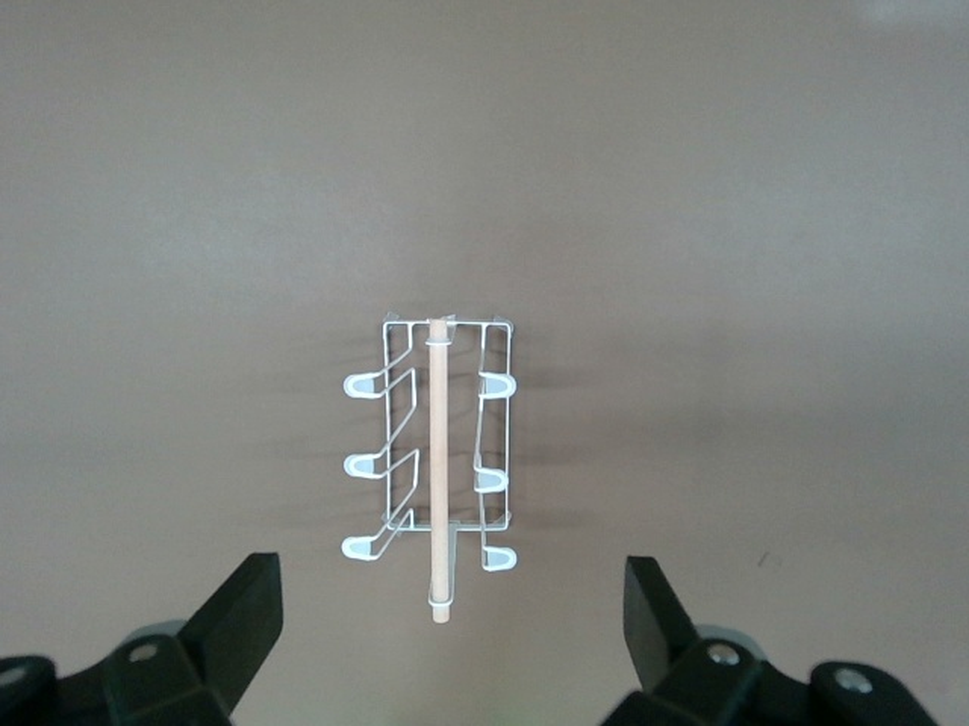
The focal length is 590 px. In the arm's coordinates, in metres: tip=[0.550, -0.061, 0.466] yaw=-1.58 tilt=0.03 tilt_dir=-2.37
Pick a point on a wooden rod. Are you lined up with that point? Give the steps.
Wooden rod: pixel (439, 325)
Going straight down, the gripper lands at: (471, 381)
Gap right in the picture ≈ -0.022 m
Gap up in the picture ≈ 0.065 m
Picture right, in the arm's axes = (cos(yaw), sin(yaw)) = (cos(-1.58), sin(-1.58)) = (-0.009, -1.000)
Picture up, in the arm's axes = (-sin(yaw), cos(yaw)) = (1.000, -0.009)
Move = gap right × picture right + gap up × picture up = -0.022 × (-0.009, -1.000) + 0.065 × (1.000, -0.009) = (0.065, 0.021) m
Goal = tip + move = (0.550, -0.061) + (0.065, 0.021) = (0.615, -0.040) m
Length of the move = √(0.065² + 0.021²) = 0.068 m
Lined up (within 0.02 m)? 0.068 ≥ 0.02, so no
